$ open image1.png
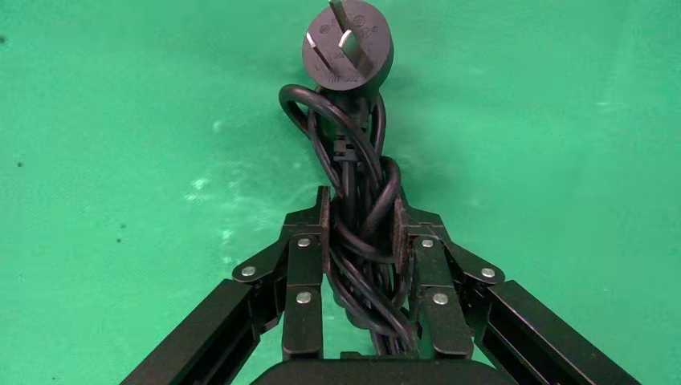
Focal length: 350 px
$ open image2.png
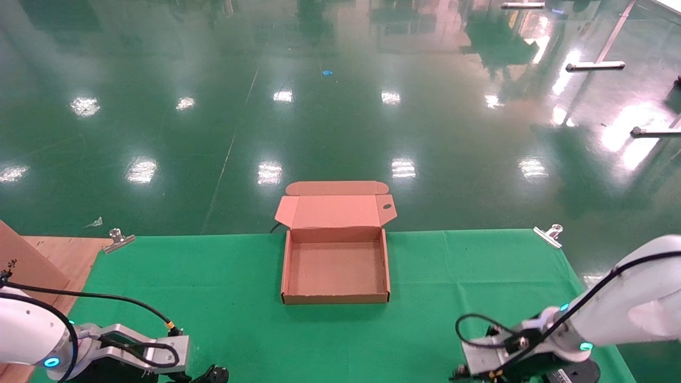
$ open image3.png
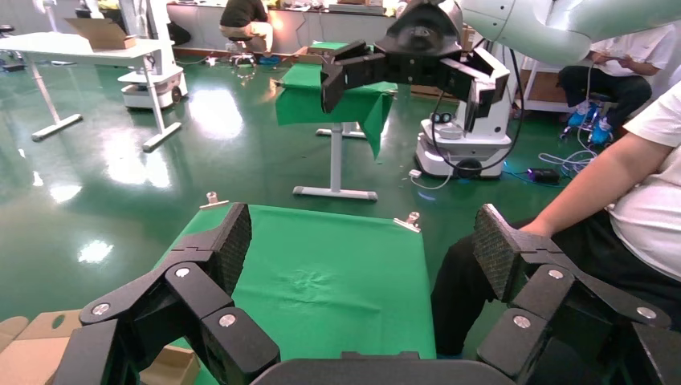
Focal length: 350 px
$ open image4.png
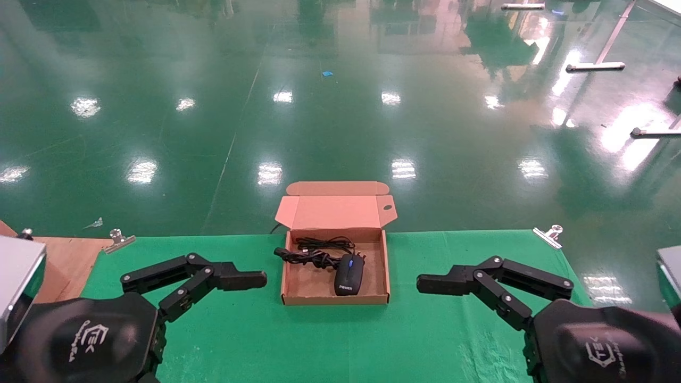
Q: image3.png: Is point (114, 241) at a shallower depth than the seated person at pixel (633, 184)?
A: no
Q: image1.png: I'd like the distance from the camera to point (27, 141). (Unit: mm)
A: 187 millimetres
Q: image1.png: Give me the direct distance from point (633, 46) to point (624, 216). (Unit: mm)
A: 92 millimetres
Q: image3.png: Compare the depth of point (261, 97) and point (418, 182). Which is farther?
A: point (261, 97)
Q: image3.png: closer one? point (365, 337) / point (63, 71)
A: point (365, 337)
